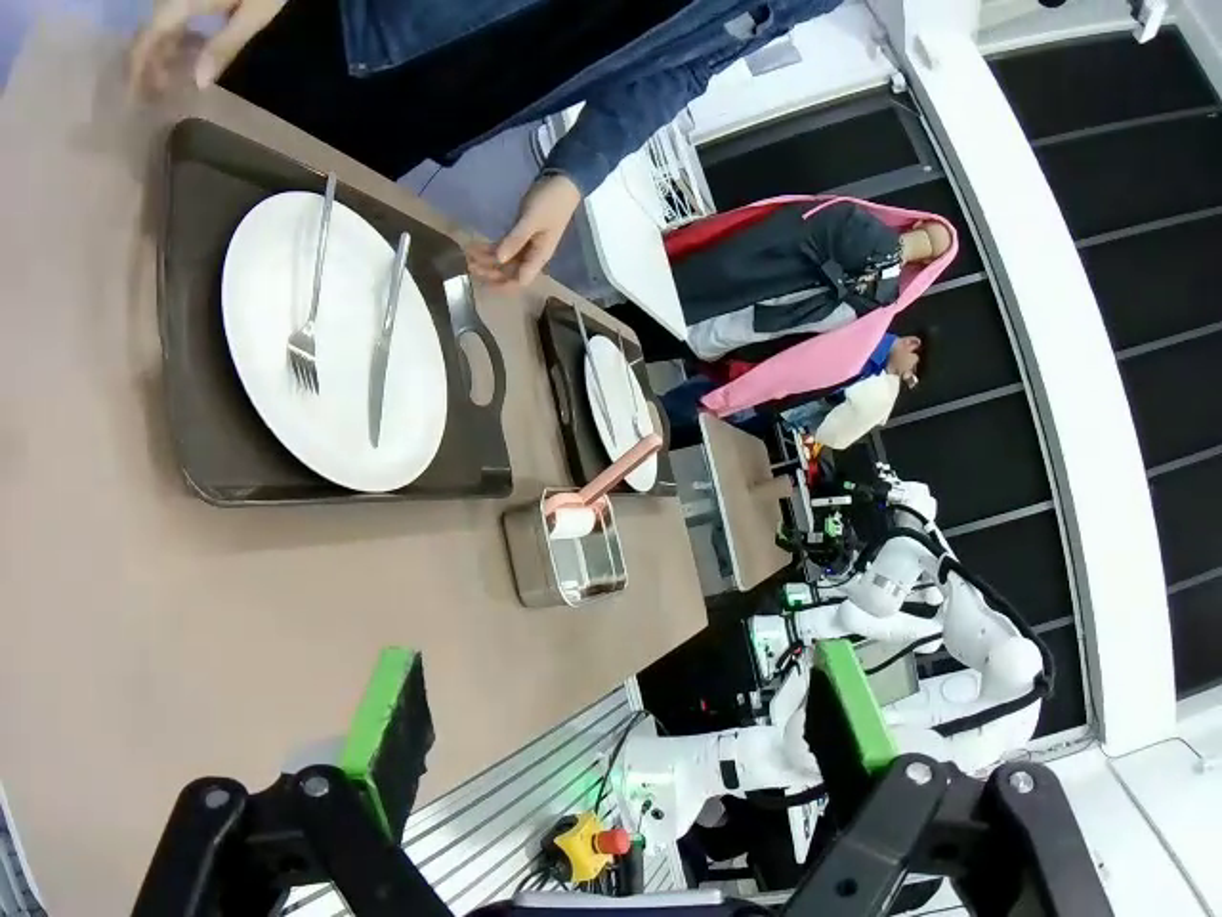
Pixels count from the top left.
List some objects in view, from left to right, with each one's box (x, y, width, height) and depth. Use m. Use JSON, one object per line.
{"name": "black tray", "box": [158, 118, 354, 388], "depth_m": 0.437}
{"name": "white plate", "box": [221, 191, 226, 302], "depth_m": 0.462}
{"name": "silver fork", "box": [286, 172, 50, 222], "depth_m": 0.485}
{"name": "silver knife", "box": [369, 233, 40, 216], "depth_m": 0.568}
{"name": "black tray", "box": [538, 298, 140, 197], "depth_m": 0.948}
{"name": "white plate", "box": [584, 336, 73, 157], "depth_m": 1.138}
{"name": "red emergency stop button", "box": [594, 827, 36, 29], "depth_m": 0.829}

